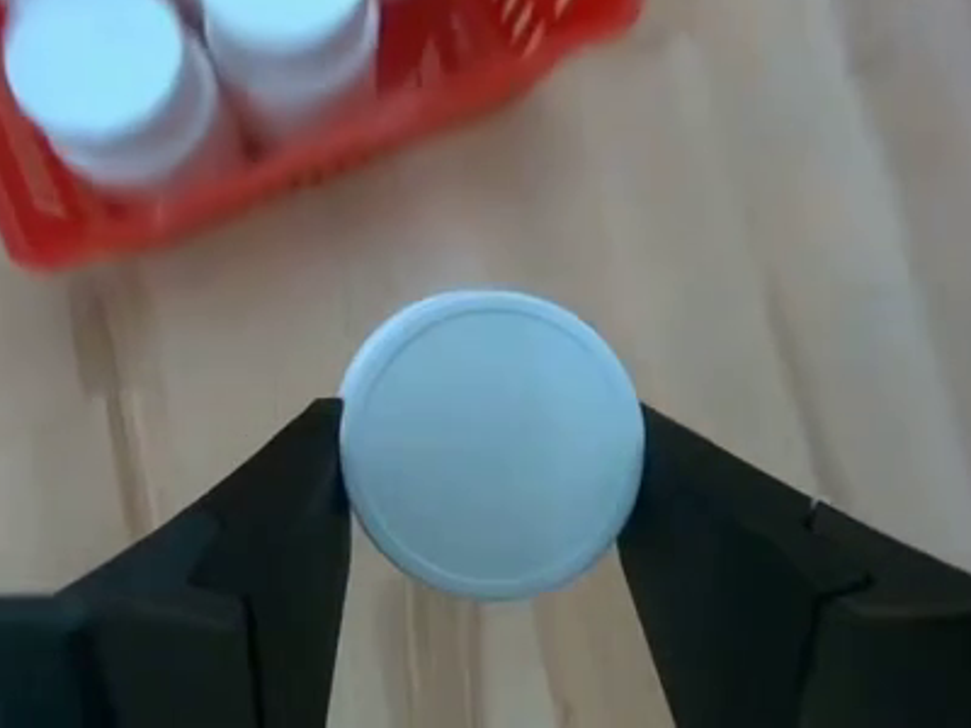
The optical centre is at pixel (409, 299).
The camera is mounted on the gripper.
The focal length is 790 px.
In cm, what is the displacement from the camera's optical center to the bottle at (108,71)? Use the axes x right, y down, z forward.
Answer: (-6.2, -4.7, 16.1)
